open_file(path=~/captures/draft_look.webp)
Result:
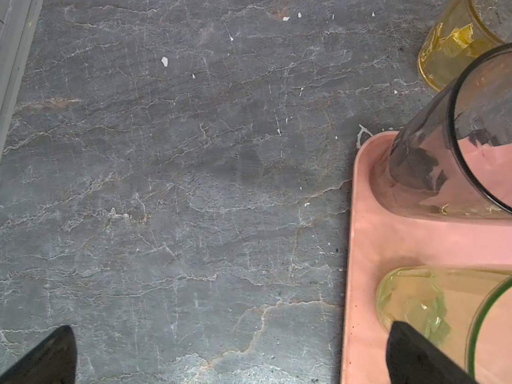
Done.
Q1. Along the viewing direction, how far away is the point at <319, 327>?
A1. Estimated at 27.7 centimeters.

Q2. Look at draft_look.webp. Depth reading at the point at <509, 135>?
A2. Roughly 21.0 centimeters.

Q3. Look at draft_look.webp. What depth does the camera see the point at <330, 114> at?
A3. 29.9 centimeters, roughly.

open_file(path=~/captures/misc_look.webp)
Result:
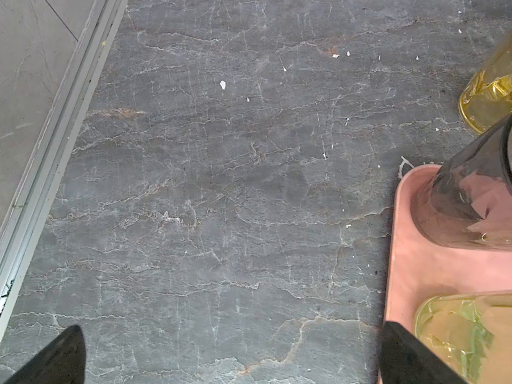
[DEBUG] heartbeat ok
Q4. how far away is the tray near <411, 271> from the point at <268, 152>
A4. Just about 16.6 centimeters.

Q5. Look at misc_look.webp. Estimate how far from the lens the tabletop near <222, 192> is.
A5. It's roughly 31.9 centimeters from the lens.

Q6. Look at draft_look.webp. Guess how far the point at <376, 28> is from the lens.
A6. Around 31.1 centimeters.

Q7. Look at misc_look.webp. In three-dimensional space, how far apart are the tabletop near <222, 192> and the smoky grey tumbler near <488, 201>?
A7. 21.1 centimeters

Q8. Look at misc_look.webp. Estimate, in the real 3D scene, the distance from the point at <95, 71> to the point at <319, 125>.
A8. Straight line: 27.0 centimeters.

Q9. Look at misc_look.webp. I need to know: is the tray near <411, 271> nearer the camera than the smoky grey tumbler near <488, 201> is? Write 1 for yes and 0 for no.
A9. 0

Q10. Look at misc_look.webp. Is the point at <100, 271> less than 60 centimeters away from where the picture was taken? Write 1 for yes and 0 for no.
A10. 1

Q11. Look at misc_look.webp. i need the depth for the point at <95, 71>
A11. Around 35.5 centimeters.

